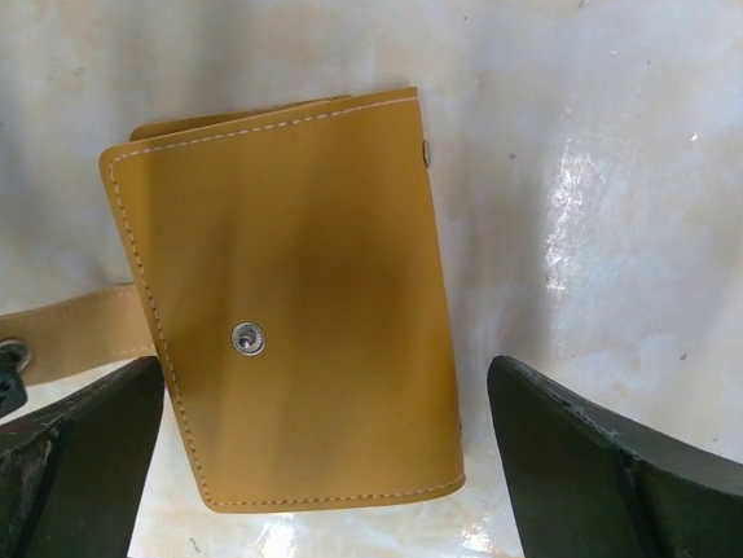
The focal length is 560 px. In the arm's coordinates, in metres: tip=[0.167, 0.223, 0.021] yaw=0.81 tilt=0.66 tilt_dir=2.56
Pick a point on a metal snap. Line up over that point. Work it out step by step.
Metal snap: pixel (246, 338)
Going straight down, the gripper lands at: (326, 368)
Error right in the picture ≈ -0.020 m
Error up in the picture ≈ 0.010 m
Picture right, in the arm's axes = (cos(yaw), sin(yaw)) = (cos(0.81), sin(0.81)) = (0.689, 0.724)
Picture up, in the arm's axes = (-sin(yaw), cos(yaw)) = (-0.724, 0.689)
Move = error right × picture right + error up × picture up = -0.020 × (0.689, 0.724) + 0.010 × (-0.724, 0.689) = (-0.021, -0.008) m
New position = tip + move = (0.167, 0.223) + (-0.021, -0.008) = (0.146, 0.215) m
Distance to move = √((-0.021)² + (-0.008)²) = 0.022 m
Lined up before moving (within 0.02 m)? 0.022 ≥ 0.02, so no
